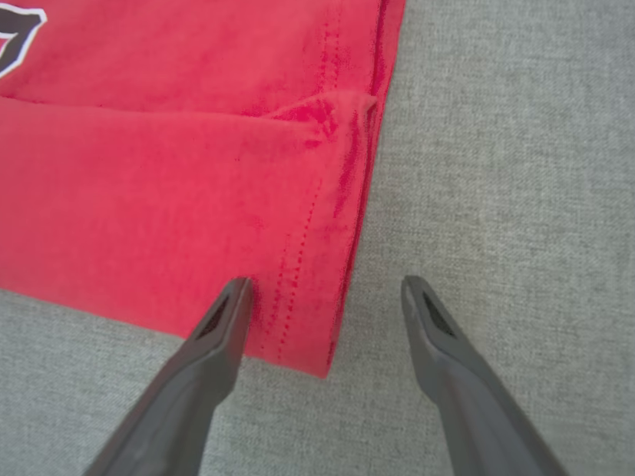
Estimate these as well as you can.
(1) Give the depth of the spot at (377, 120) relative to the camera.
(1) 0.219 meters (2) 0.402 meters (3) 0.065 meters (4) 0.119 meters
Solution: (4)
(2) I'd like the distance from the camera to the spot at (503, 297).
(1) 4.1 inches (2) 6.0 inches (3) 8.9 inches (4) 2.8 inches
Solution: (1)
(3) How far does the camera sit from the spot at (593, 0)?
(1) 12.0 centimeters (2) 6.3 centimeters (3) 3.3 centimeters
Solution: (1)
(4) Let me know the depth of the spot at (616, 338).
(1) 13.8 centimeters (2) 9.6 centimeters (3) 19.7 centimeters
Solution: (2)
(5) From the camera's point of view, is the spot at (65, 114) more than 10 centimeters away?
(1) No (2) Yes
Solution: (2)
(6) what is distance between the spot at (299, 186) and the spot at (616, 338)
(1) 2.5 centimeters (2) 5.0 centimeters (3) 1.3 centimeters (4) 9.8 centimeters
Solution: (4)
